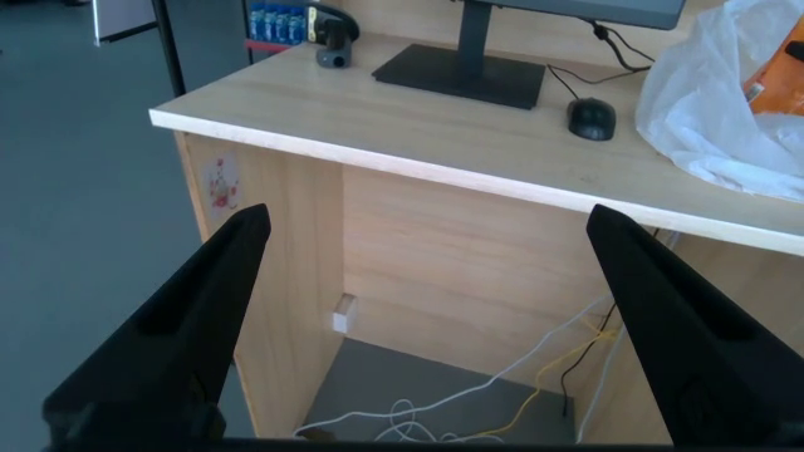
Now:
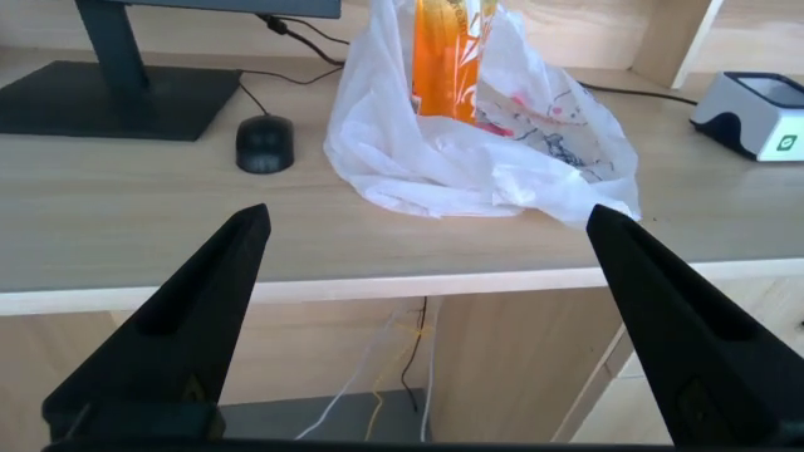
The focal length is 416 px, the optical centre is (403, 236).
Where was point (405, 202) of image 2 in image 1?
[720, 178]
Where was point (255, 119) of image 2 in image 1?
[584, 100]
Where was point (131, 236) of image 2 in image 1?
[519, 159]
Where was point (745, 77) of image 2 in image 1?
out of view
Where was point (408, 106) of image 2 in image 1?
[745, 103]
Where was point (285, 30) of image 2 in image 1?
[605, 37]
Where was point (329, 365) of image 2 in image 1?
[496, 345]
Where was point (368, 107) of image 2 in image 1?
[693, 101]
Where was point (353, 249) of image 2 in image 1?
[686, 199]
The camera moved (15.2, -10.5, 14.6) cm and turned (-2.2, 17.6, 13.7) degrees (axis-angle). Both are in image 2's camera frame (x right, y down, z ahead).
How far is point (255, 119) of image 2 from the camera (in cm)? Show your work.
In image 1: (584, 100)
Lens distortion: small
With the camera's turn undone = (584, 100) rotated by (2.2, -17.6, -13.7) degrees = (413, 70)
Shift in x = 413 - 255 = 158 px
Pixels from centre = 413 - 403 = 10 px
Depth = (focal length × move right - pixels from centre × move ahead) / shift = (416 × 15.2 - 10 × 14.6) / 158 = (6323.2 - 146) / 158 = 6177.2 / 158 = 39.1 cm
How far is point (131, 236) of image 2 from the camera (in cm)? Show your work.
In image 1: (519, 159)
Lens distortion: small
With the camera's turn undone = (519, 159) rotated by (2.2, -17.6, -13.7) degrees = (367, 135)
Shift in x = 367 - 131 = 236 px
Pixels from centre = 367 - 403 = -36 px
Depth = (focal length × move right - pixels from centre × move ahead) / shift = (416 × 15.2 - (-36) × 14.6) / 236 = (6323.2 - (-525.6)) / 236 = 6848.8 / 236 = 29.0 cm
